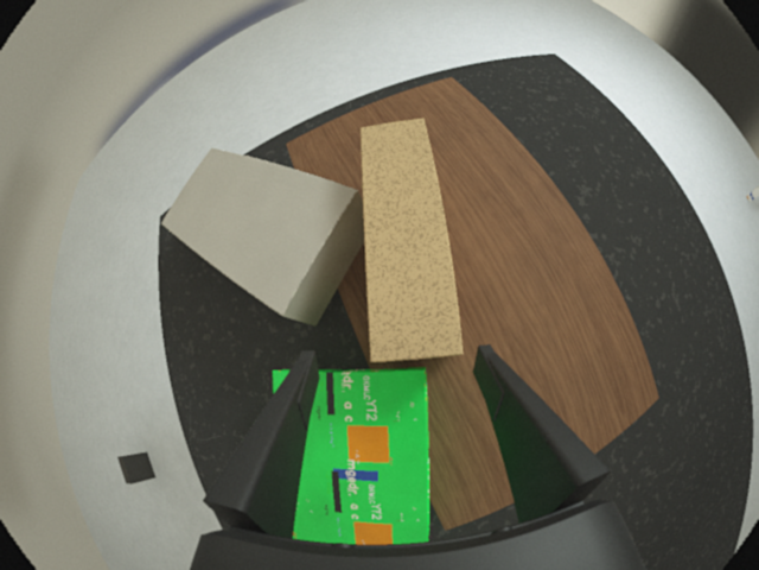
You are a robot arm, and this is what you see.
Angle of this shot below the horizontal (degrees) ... 72
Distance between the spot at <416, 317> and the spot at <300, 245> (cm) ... 11.8
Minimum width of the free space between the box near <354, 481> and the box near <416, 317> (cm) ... 0.8
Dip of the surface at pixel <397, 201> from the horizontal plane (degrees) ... 0
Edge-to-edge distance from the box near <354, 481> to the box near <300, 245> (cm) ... 4.5
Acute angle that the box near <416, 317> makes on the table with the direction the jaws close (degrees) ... 88
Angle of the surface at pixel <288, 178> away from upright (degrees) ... 90
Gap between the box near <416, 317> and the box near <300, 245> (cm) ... 0.9
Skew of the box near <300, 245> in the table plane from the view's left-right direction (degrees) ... 29
